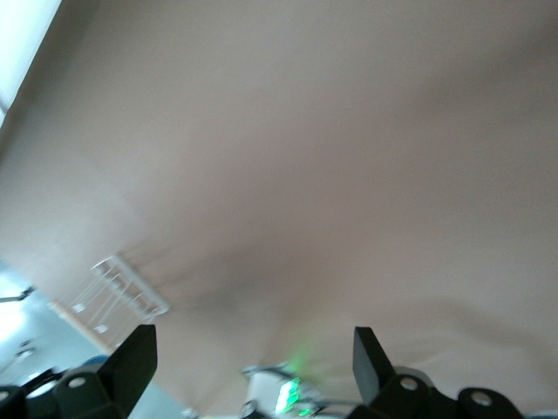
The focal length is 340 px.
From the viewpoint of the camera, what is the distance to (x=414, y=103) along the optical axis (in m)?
0.459

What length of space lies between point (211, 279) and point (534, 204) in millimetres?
676

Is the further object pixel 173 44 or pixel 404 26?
pixel 173 44

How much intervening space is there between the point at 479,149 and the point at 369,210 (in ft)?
0.623

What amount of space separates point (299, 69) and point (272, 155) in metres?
0.152

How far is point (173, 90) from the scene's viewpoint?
572 millimetres

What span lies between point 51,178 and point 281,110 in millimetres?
648

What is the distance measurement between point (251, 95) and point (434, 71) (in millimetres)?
264

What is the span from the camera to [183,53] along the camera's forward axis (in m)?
0.529

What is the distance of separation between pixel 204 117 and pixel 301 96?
7.10 inches

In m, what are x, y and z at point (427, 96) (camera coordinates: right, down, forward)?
(0.196, -0.153, 0.449)

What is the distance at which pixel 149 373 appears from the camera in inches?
5.55

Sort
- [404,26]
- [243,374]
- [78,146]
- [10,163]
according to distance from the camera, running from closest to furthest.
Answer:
[404,26], [78,146], [10,163], [243,374]

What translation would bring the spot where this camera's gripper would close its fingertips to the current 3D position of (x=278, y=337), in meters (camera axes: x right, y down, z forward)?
(0.004, 0.277, 0.733)

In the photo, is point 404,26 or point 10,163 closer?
point 404,26

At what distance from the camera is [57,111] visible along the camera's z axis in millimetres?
693

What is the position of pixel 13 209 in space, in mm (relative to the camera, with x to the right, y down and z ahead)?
(-785, -5, 979)

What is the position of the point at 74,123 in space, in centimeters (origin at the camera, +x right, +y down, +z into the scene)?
(-43.0, -18.2, 69.6)

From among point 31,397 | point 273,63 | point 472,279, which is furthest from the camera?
point 472,279

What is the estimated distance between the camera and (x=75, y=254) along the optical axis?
1.006m

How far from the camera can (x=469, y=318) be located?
0.642m

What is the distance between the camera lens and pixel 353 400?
0.955 meters

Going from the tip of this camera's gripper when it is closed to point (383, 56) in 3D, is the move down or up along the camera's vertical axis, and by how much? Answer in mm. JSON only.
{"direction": "up", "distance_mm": 262}

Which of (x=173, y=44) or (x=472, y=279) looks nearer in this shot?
(x=173, y=44)

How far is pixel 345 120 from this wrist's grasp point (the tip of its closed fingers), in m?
0.407

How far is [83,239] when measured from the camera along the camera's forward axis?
942 mm

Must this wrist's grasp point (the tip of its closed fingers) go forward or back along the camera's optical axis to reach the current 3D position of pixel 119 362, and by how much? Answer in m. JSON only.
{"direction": "back", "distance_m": 0.047}
